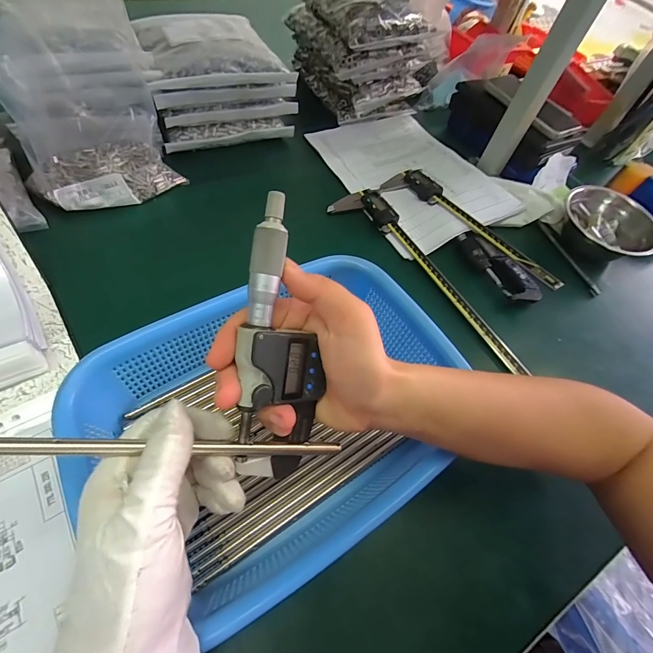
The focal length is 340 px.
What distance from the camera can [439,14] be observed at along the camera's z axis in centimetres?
57.2

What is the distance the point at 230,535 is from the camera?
0.260 m

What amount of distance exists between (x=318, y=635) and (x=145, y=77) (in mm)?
588

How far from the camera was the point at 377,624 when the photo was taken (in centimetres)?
25.5

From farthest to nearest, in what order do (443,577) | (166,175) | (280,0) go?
(280,0) > (166,175) > (443,577)

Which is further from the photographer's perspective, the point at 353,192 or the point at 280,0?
the point at 280,0

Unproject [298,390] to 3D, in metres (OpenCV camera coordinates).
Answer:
(-0.016, 0.038, 0.201)

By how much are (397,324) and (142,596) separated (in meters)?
0.267

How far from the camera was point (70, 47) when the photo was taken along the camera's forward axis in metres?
0.365

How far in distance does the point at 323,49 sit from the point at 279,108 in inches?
4.90

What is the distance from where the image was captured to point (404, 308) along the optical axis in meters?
0.320

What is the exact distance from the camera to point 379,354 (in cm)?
19.1

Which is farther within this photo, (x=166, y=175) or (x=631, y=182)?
(x=631, y=182)

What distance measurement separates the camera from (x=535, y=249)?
503mm

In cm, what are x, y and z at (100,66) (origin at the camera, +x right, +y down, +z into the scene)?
(-25.4, -29.2, 38.5)

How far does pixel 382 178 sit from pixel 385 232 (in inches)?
4.51

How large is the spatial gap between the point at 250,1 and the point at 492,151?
1.646 feet

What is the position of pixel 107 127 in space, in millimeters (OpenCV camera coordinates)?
(-247, -224, 388)

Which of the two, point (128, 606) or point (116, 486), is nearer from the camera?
point (128, 606)

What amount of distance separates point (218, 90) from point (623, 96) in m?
0.639

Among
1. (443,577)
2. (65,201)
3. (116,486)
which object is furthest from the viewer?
(65,201)

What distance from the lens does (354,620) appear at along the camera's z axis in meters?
0.257

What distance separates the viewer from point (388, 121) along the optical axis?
59.7 centimetres
